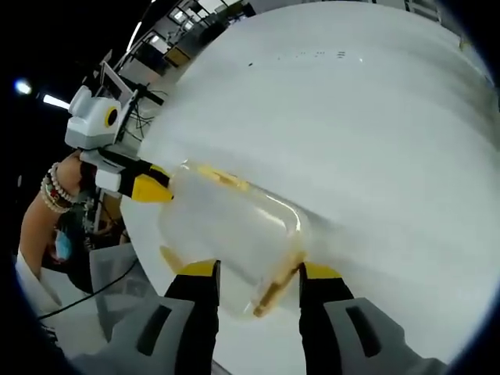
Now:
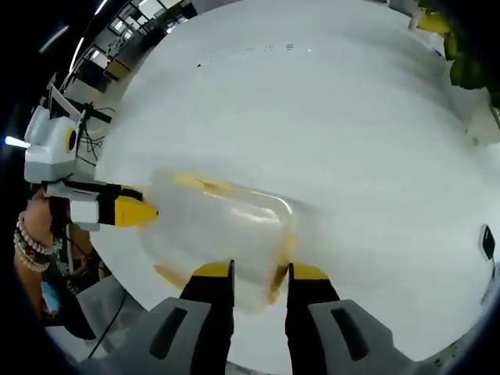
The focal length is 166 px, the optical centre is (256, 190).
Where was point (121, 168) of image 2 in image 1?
[161, 149]
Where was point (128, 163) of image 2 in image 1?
[168, 146]
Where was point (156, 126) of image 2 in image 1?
[200, 117]
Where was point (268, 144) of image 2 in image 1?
[301, 153]
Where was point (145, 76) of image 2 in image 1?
[200, 67]
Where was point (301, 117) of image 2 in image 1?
[340, 130]
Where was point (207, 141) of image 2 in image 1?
[243, 139]
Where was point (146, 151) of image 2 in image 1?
[187, 138]
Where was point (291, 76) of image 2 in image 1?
[338, 85]
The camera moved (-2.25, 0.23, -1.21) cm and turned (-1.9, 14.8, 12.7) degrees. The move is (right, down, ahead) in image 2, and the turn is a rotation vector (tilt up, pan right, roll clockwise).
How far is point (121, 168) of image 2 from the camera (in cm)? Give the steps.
In image 1: (161, 149)
Lens distortion: too large to triangulate
Estimated depth ≈ 32.2 cm
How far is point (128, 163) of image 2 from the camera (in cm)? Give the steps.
In image 1: (168, 146)
Lens distortion: too large to triangulate
Estimated depth ≈ 31.1 cm
